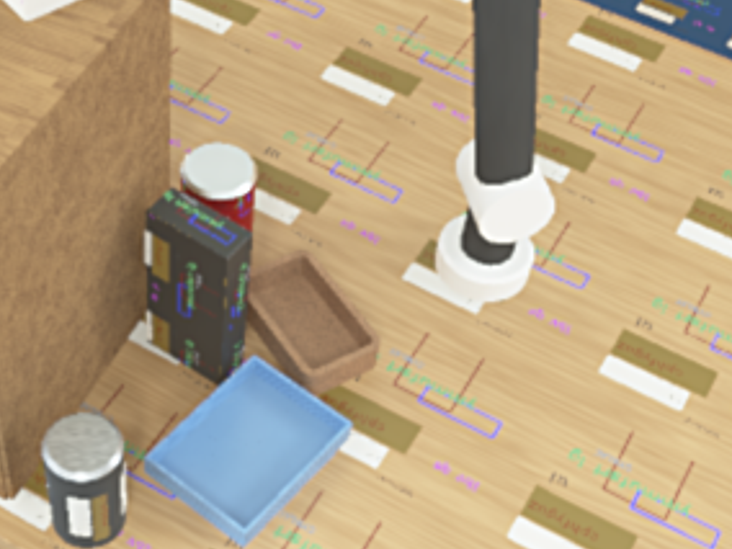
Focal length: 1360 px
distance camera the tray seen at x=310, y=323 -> 4.4 ft
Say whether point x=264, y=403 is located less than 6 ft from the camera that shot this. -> Yes
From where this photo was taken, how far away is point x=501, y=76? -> 3.9 ft
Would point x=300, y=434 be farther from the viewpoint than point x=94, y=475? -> Yes
